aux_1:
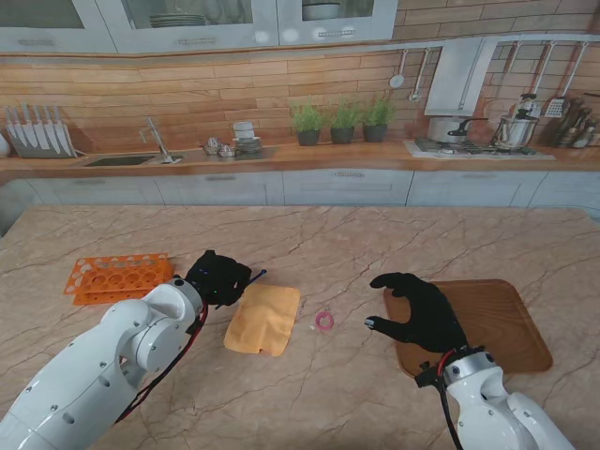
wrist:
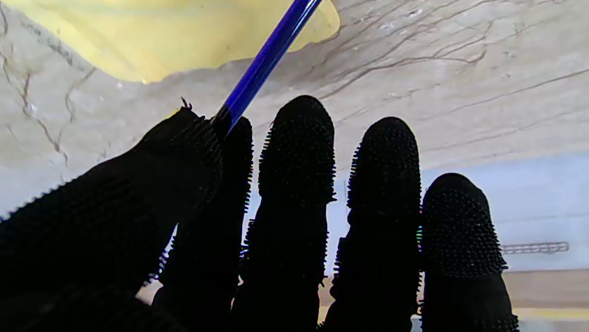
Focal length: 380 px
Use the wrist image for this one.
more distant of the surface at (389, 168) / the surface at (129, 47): The surface at (129, 47)
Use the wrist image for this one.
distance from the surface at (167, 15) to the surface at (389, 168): 131 millimetres
